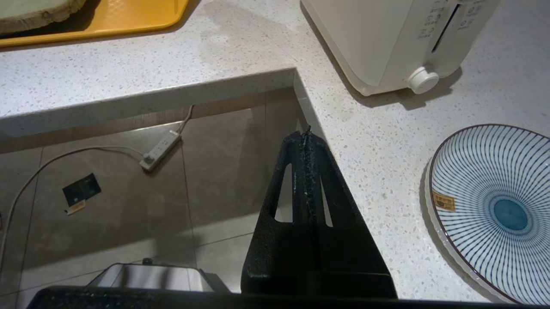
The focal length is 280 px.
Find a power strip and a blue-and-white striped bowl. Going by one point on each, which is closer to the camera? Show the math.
Power strip: pixel (155, 155), depth ≈ 122.8 cm
Blue-and-white striped bowl: pixel (487, 176), depth ≈ 28.9 cm
Compare the depths: 28.9 < 122.8
Answer: blue-and-white striped bowl
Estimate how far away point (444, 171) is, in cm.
28.2
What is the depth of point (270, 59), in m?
0.371
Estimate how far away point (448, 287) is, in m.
0.241
